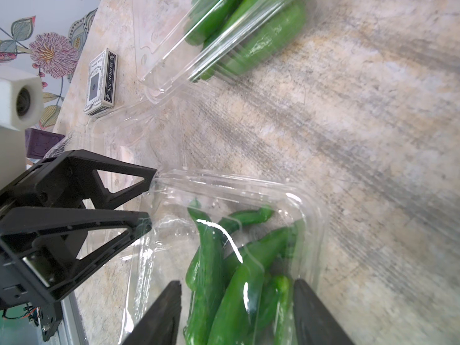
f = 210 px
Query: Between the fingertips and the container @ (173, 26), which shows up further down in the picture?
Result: the fingertips
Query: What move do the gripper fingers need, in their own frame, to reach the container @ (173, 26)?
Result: 82mm left, 131mm up, 258mm forward
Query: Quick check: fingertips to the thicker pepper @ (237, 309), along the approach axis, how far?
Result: ~11mm
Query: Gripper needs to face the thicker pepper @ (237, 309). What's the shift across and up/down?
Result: 0mm right, 26mm down
